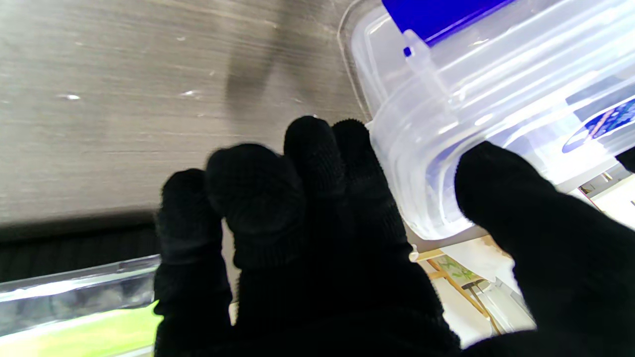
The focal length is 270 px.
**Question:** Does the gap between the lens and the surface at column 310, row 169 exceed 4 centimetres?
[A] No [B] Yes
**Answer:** B

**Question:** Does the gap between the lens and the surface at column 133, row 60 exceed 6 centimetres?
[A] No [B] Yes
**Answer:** B

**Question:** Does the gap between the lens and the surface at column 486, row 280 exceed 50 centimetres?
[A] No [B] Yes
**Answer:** B

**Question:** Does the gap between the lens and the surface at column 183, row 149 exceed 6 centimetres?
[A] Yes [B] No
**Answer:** A

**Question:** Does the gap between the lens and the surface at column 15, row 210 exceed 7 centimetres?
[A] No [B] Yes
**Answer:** B

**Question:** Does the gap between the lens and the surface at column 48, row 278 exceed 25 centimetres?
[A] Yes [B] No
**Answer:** B

